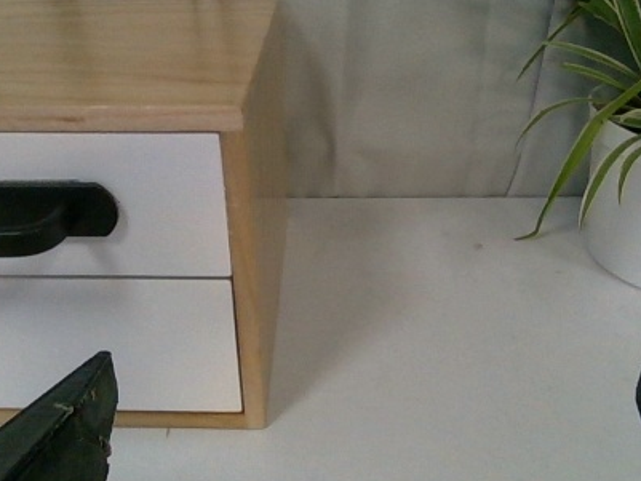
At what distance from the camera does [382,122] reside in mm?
595

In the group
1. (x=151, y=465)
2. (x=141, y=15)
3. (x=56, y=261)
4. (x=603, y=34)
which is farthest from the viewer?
(x=603, y=34)

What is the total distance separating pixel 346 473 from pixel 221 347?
0.10 metres

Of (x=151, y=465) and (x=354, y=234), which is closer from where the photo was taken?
(x=151, y=465)

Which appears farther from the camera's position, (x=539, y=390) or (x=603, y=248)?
(x=603, y=248)

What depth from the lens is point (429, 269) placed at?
0.54 meters

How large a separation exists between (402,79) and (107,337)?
1.159 ft

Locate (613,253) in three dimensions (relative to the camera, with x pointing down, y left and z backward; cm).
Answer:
(1.0, -24.0, -52.3)

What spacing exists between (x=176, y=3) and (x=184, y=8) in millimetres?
21

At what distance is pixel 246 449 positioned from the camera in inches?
14.99

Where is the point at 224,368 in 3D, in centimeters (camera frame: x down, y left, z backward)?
(7.3, 5.5, -36.3)

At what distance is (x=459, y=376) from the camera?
436 millimetres

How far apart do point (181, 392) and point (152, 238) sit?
0.11m

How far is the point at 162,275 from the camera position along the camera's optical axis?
0.33 metres

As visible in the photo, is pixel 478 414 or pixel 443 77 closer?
pixel 478 414

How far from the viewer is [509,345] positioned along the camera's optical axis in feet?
1.52

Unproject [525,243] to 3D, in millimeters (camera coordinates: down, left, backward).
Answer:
(3, -183, -572)

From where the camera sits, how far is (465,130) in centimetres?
60.0

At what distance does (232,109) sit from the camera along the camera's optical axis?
11.00 inches

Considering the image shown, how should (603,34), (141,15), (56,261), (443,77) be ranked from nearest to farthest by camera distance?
(56,261) → (141,15) → (603,34) → (443,77)

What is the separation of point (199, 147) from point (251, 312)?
98 mm

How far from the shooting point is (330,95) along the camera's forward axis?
0.57 meters

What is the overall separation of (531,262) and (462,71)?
180 mm
